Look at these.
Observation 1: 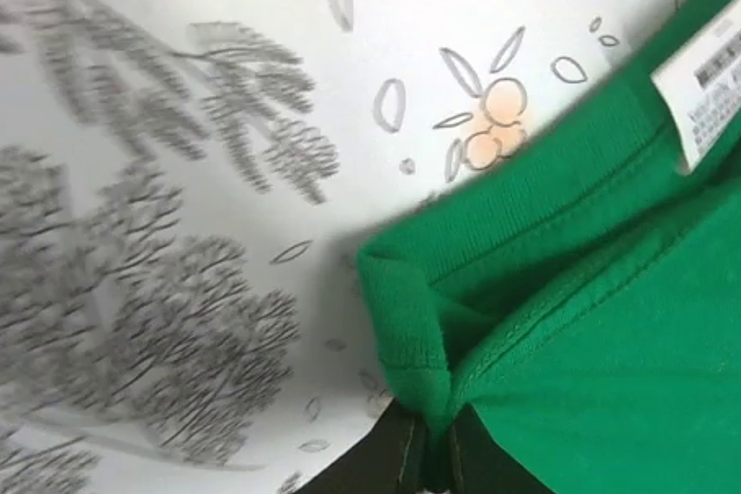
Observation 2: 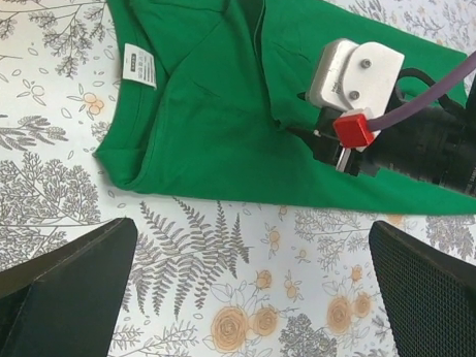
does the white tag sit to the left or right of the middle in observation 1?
Right

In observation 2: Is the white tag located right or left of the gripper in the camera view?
Left

